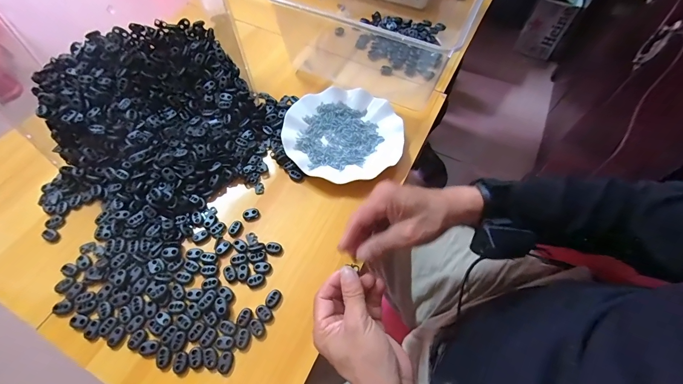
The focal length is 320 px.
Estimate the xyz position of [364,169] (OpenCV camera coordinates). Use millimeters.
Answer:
(34, -34, 465)

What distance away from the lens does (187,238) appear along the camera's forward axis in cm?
41.4

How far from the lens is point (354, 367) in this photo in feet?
0.94

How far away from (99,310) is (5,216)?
213 millimetres

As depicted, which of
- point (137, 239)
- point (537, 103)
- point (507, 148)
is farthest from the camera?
point (537, 103)

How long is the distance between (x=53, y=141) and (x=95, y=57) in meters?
0.14

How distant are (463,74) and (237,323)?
1.34 metres

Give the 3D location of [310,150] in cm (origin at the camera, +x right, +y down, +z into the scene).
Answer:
(-4.7, -6.2, 47.7)

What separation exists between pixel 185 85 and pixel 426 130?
15.90 inches

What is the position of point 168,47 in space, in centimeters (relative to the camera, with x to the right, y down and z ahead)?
(-28.1, -23.6, 51.4)

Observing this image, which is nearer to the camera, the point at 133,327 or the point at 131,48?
the point at 133,327

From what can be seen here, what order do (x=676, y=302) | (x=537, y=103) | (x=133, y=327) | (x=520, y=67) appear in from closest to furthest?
(x=676, y=302), (x=133, y=327), (x=537, y=103), (x=520, y=67)

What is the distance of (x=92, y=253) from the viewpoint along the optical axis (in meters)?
0.41

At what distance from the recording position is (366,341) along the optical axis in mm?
289

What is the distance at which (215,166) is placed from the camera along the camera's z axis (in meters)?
0.45

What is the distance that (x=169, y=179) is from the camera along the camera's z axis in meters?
0.44

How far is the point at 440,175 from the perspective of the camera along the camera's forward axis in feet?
3.52

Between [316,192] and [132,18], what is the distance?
0.40 meters

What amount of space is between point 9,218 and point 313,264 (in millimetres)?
417

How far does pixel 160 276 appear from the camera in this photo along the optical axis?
0.39m

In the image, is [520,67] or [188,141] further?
[520,67]

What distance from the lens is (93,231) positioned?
0.42 m

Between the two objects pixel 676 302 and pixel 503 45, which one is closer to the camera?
pixel 676 302
